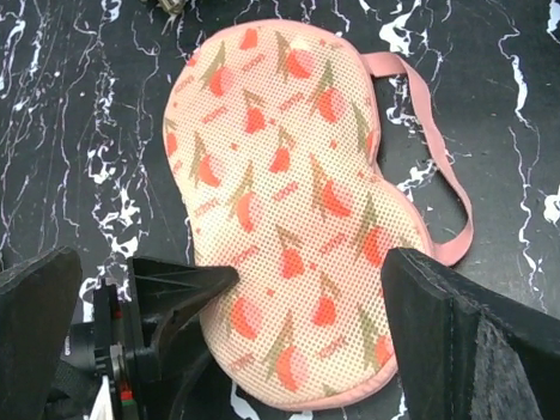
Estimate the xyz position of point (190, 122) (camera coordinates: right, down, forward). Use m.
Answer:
(-0.076, -0.074, 0.436)

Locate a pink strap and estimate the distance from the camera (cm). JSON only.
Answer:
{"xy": [445, 168], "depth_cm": 40.8}

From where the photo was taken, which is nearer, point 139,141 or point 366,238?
point 366,238

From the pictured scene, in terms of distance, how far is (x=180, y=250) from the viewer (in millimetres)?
452

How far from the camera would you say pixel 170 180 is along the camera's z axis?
0.475 m

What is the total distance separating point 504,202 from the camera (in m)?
0.390

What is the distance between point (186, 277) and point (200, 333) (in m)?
0.051

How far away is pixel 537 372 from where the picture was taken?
2.90 inches

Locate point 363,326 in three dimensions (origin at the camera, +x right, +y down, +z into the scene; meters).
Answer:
(0.056, 0.079, 0.357)

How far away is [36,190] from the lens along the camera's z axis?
516 mm

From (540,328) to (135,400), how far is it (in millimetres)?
255

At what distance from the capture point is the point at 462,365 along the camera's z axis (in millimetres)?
98

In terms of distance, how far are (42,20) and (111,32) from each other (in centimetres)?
10.5

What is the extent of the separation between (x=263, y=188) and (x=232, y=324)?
0.104m

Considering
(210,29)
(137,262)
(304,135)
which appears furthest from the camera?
(210,29)

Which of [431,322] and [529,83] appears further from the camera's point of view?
[529,83]

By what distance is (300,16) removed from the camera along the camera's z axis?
48.6 cm

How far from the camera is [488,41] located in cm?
42.9
